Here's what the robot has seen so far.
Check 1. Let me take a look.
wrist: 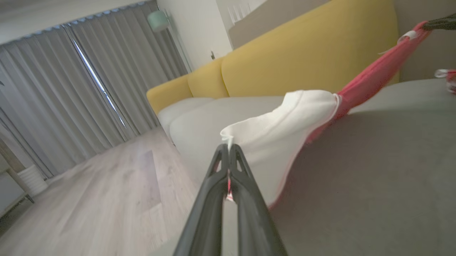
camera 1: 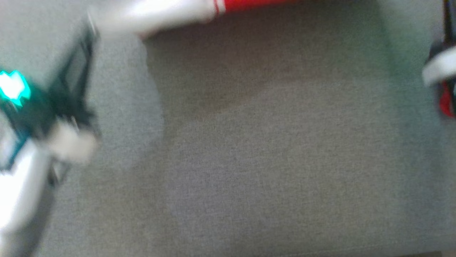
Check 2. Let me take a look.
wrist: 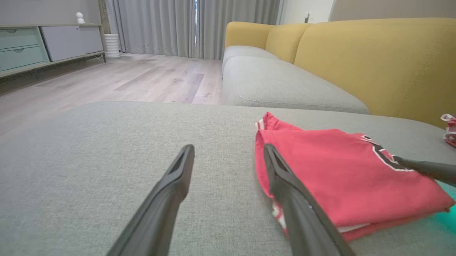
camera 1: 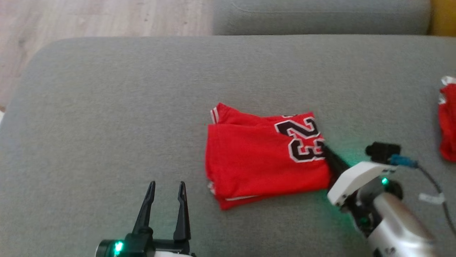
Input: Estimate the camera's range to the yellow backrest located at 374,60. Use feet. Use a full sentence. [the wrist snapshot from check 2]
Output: The estimated depth of the yellow backrest located at 374,60 from the camera is 2.3 feet.
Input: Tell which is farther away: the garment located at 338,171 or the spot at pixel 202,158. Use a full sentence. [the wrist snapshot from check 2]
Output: For the garment located at 338,171 versus the spot at pixel 202,158, the deeper object is the spot at pixel 202,158.
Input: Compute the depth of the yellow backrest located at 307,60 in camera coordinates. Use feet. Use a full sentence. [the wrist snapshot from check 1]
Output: The distance from the camera to the yellow backrest located at 307,60 is 2.5 feet.
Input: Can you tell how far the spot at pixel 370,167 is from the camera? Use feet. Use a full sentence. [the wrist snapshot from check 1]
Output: The photo places the spot at pixel 370,167 at a depth of 0.8 feet.
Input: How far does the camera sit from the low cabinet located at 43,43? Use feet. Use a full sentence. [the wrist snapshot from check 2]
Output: The estimated depth of the low cabinet located at 43,43 from the camera is 4.9 feet.
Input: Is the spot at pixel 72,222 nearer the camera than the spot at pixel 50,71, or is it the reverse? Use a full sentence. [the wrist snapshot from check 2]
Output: In the depth comparison of the spot at pixel 72,222 and the spot at pixel 50,71, the closer one is the spot at pixel 72,222.
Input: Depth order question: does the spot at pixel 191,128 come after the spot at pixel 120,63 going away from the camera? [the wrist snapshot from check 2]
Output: No.
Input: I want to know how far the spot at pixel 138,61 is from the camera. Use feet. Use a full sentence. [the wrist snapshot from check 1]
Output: The spot at pixel 138,61 sits 9.8 feet from the camera.
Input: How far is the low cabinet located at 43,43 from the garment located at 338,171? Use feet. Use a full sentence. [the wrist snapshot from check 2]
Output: The real-world distance between the low cabinet located at 43,43 and the garment located at 338,171 is approximately 8.0 feet.
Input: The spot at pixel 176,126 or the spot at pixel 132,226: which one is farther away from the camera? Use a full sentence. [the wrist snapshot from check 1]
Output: In terms of distance to the camera, between the spot at pixel 176,126 and the spot at pixel 132,226 the larger belongs to the spot at pixel 176,126.
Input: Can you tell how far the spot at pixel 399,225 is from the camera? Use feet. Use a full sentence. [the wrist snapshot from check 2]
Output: Judging by eye, the spot at pixel 399,225 is 0.6 feet from the camera.
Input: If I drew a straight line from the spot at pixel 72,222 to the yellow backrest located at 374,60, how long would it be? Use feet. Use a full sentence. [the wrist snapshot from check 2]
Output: The spot at pixel 72,222 and the yellow backrest located at 374,60 are 3.4 feet apart.
